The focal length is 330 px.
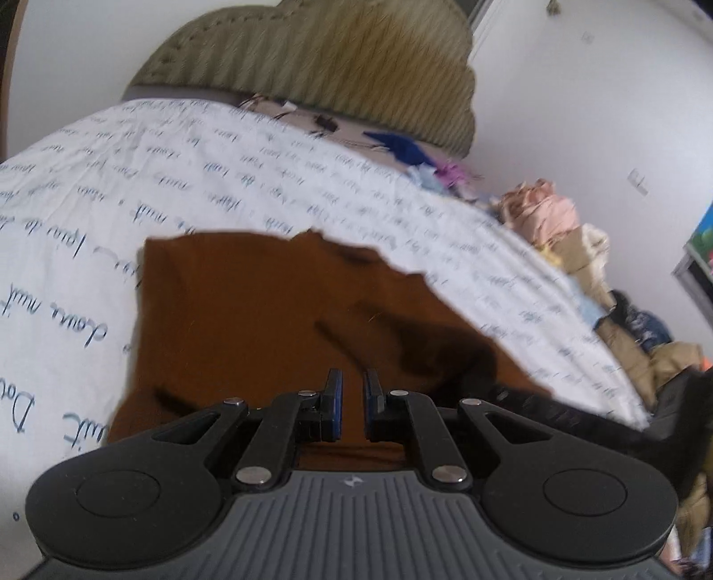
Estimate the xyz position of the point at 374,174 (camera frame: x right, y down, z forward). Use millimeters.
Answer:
(39, -232, 594)

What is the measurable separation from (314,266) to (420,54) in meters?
1.462

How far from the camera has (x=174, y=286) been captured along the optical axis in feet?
0.707

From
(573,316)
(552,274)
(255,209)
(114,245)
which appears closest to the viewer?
(114,245)

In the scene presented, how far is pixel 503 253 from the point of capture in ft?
2.140

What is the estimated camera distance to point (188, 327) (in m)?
0.203

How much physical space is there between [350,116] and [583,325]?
1.215 meters

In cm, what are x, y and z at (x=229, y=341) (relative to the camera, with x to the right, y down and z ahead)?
(-8.3, 2.8, 21.5)

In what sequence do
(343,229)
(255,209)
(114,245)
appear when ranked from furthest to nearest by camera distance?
(343,229)
(255,209)
(114,245)

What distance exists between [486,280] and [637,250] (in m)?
1.964

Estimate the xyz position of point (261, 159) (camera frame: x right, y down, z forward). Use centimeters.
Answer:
(-13.2, -20.1, 44.3)

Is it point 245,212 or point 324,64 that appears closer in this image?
point 245,212

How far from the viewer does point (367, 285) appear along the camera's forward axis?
348 millimetres

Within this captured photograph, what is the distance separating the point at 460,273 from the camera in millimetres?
498

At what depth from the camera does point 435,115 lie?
5.361 feet

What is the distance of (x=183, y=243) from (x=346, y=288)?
15.7 cm

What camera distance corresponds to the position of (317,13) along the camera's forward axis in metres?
0.831

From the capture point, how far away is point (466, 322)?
0.396 metres

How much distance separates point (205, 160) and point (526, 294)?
22.26 inches

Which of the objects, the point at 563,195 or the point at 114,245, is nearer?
the point at 114,245

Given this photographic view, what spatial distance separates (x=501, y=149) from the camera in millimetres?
2011

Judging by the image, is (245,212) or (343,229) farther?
(343,229)

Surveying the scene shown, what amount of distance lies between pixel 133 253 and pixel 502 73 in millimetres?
2387
